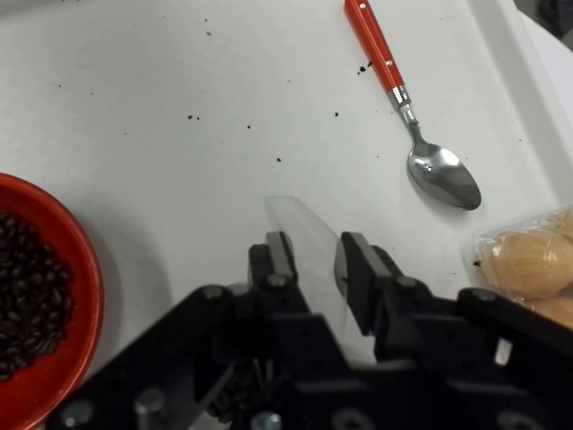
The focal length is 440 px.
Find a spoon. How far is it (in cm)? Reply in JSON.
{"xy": [440, 174], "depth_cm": 32.4}
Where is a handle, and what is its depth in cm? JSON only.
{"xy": [376, 46], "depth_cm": 33.6}
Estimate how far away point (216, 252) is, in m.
0.323
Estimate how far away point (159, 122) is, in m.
0.332
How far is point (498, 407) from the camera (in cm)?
7.6
